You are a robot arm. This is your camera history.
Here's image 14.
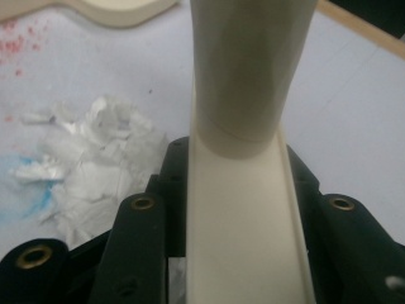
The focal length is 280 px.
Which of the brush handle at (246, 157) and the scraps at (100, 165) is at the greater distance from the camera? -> scraps
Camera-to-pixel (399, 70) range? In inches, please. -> 12.0
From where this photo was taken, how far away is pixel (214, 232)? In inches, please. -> 2.8
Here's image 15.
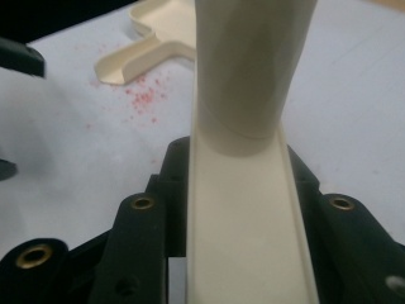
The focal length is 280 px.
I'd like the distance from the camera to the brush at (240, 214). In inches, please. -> 2.9
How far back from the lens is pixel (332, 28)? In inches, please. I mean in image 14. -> 13.2
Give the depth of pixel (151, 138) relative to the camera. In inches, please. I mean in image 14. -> 7.4
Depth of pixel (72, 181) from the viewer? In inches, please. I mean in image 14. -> 6.3
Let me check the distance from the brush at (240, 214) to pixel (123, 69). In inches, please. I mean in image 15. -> 9.0
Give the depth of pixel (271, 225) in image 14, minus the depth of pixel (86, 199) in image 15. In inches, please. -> -5.0
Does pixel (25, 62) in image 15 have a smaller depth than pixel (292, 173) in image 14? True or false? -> false
